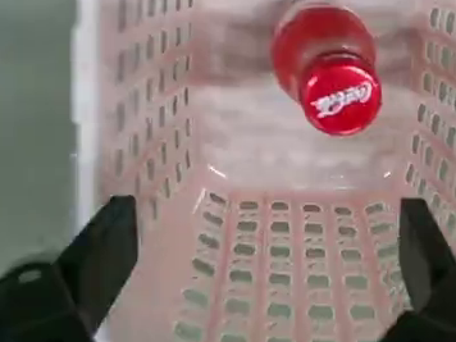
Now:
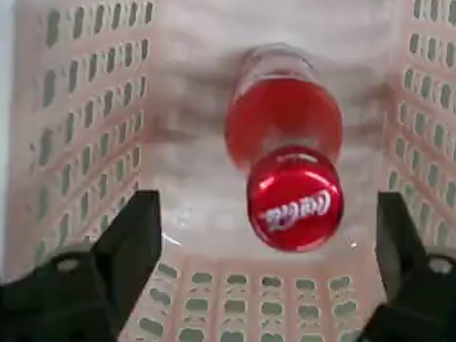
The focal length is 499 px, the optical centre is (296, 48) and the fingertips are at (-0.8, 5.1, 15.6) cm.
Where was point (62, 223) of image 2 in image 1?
[134, 140]
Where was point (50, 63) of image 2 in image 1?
out of view
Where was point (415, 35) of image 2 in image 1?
out of view
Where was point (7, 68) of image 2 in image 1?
out of view
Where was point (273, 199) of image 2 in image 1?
[322, 90]
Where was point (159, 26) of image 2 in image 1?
out of view
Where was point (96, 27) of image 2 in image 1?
out of view
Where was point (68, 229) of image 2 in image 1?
[137, 149]
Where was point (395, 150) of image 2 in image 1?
[423, 85]
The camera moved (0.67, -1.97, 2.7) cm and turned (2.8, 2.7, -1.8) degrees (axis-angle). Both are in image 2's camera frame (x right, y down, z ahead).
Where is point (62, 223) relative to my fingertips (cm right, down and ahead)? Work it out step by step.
Same point in image 1: (134, 140)
Lens distortion: small
With the camera's turn undone = (134, 140) rotated by (-2.8, -2.7, 1.8) degrees = (102, 162)
Parallax in y = 162 - 223 = -61 px
Pixels from centre = 162 - 48 = 114 px
Depth = (focal length * move down - pixels from centre * move ahead) / parallax = (499 * (-1.97) - 114 * 2.7) / (-61) = (-983.03 - 307.8) / (-61) = -1290.83 / (-61) = 21.2 cm
Right of the camera = (x - centre x) * depth / focal length = (62 - 296) * 21.2 / 499 = -9.9 cm
Down from the camera = (y - centre y) * depth / focal length = (223 - 48) * 21.2 / 499 = 7.4 cm
From the fingertips = (right, down, depth) - fingertips = (-9.9, 7.4, 21.2) - (-0.8, 5.1, 15.6) = (-9.1, 2.3, 5.6) cm
Between the fingers? no
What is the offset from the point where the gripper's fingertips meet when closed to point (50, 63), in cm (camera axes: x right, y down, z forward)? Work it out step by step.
Same point in image 1: out of view, so can't triangulate
Depth: about 17.7 cm
Right of the camera = (x - centre x) * depth / focal length = (50 - 296) * 17.7 / 499 = -8.7 cm
Down from the camera = (y - centre y) * depth / focal length = (63 - 48) * 17.7 / 499 = 0.5 cm
From the fingertips = (right, down, depth) - fingertips = (-8.7, 0.5, 17.7) - (-0.8, 5.1, 15.6) = (-7.9, -4.6, 2.1) cm
Between the fingers? no
